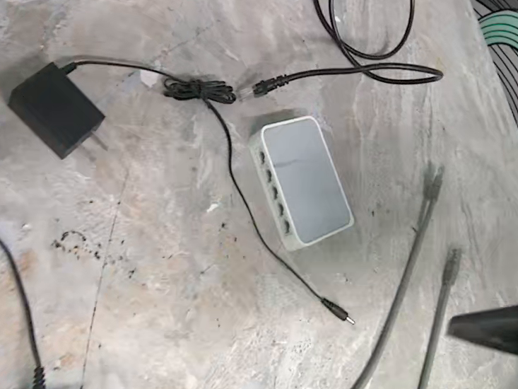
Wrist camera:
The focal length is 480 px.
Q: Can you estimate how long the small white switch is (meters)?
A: 0.106
